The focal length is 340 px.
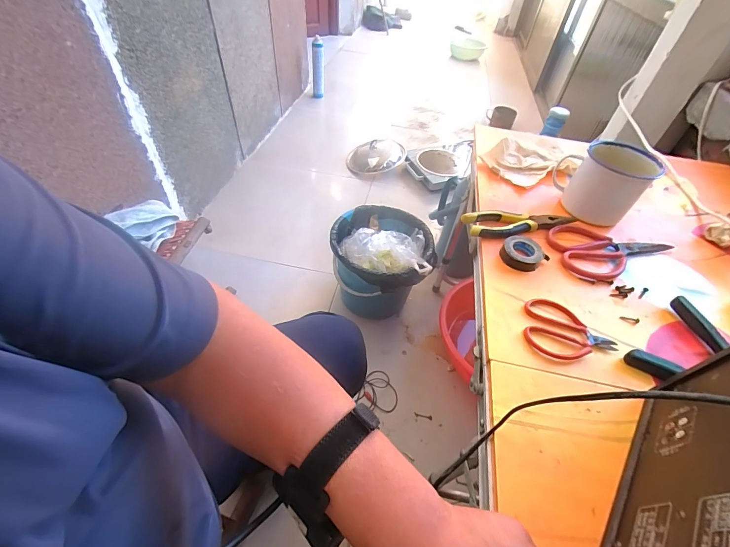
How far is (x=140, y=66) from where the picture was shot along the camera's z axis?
0.938 m

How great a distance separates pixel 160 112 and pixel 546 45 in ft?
7.162

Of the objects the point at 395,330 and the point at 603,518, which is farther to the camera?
the point at 395,330

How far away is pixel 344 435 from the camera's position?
23.2 cm

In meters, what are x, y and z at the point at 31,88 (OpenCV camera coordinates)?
(-0.661, -0.368, 0.669)

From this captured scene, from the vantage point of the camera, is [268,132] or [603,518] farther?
[268,132]

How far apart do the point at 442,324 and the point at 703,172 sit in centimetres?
63.6

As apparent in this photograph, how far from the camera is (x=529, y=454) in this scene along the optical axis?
0.312 meters

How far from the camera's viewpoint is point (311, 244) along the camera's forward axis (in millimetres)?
1261

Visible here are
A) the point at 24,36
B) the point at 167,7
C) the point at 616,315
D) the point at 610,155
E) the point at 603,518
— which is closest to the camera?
the point at 603,518

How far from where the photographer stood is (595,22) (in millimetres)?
1475

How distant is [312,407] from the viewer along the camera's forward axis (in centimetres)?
24.1

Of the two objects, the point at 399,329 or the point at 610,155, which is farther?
the point at 399,329

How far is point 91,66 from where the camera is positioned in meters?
0.790

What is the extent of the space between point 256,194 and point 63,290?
1308 millimetres

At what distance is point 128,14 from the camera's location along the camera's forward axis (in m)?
0.868

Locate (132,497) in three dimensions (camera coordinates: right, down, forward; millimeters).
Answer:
(-156, 150, 226)

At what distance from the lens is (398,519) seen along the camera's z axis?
21.2 centimetres

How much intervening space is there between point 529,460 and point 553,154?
0.569m

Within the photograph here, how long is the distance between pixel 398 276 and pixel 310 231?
1.847 feet

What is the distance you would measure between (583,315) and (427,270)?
43.0cm

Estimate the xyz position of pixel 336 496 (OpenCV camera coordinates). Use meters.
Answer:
(-0.019, 0.145, 0.219)

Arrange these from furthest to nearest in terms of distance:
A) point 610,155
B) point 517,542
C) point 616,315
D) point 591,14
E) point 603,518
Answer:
1. point 591,14
2. point 610,155
3. point 616,315
4. point 603,518
5. point 517,542
